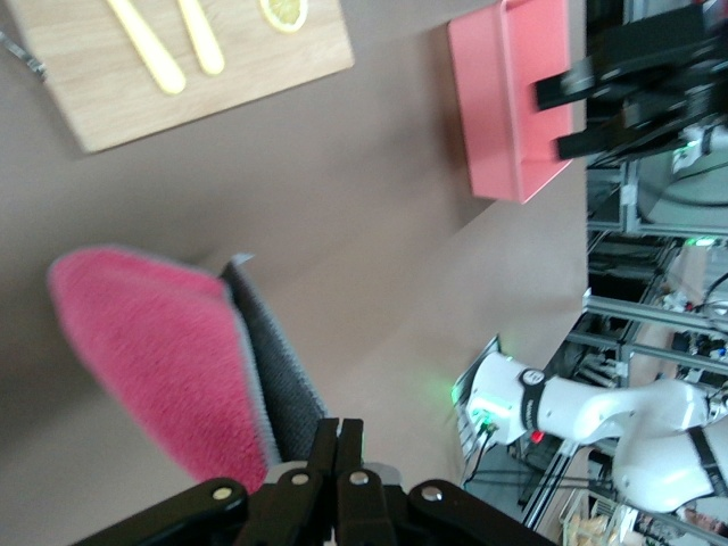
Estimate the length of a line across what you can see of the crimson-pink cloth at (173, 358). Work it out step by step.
True span ≈ 7.6 cm
Endpoints: (124, 405), (230, 305)
Apparent span = √((230 − 124)² + (405 − 305)²) = 146 px
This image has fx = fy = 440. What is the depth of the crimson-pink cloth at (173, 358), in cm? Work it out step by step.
Distance from the camera = focal length × true span ÷ apparent span = 440 × 7.6 ÷ 146 = 22.9 cm
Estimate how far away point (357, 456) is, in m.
0.133
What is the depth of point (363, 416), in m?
0.692
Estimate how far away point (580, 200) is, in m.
1.306
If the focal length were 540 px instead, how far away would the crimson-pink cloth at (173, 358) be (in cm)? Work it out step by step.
Distance from the camera = focal length × true span ÷ apparent span = 540 × 7.6 ÷ 146 = 28.1 cm
